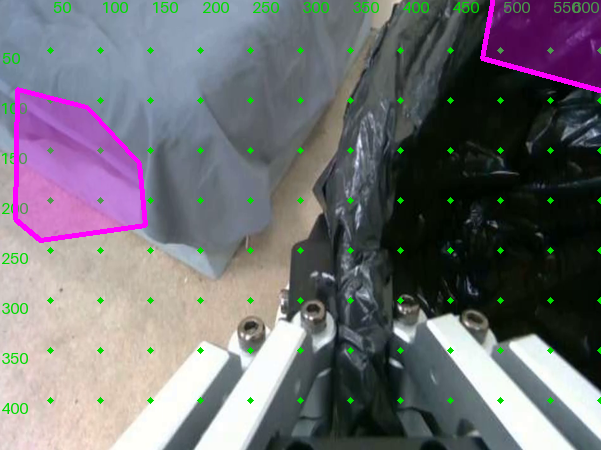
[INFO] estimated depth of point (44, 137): 476 mm
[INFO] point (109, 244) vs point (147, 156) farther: point (109, 244)
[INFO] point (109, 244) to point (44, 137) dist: 217 mm
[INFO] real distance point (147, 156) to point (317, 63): 334 mm
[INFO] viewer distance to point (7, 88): 434 mm
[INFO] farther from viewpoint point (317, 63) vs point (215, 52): point (317, 63)
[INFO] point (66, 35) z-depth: 419 mm
